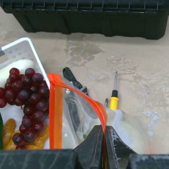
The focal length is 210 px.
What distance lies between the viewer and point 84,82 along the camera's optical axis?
48.1 centimetres

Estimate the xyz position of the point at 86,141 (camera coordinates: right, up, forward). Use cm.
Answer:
(0.1, -2.9, 10.6)

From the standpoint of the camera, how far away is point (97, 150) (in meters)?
0.094

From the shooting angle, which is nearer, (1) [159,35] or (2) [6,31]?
(1) [159,35]

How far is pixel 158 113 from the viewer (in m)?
0.402

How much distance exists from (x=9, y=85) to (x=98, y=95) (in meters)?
0.181

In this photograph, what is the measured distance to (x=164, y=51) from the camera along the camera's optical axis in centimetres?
47.1

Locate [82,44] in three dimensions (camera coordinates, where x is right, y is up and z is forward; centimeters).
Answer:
(-0.5, 10.5, 54.2)

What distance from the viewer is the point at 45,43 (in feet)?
1.883

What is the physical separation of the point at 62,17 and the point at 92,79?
0.550ft

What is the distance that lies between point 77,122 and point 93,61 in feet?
0.519

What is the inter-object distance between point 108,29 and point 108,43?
0.038 metres

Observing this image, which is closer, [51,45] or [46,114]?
[46,114]

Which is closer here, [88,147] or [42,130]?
[88,147]

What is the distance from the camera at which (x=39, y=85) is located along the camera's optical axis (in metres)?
0.433

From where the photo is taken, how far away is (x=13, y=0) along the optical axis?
1.626 feet

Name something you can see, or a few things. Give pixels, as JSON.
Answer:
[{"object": "clear crinkly zip-top bag", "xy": [80, 109]}]

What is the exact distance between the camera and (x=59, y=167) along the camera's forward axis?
0.033 metres
